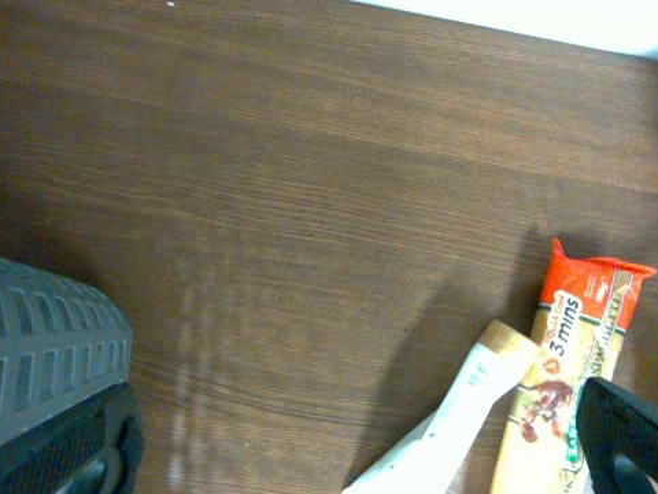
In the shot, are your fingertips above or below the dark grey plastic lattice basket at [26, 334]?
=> below
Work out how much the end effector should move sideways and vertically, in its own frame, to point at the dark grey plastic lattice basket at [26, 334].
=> left: 18.1 centimetres, down: 7.5 centimetres
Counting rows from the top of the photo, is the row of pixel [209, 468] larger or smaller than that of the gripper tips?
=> larger
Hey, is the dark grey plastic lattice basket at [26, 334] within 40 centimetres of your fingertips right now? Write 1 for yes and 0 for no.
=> 1
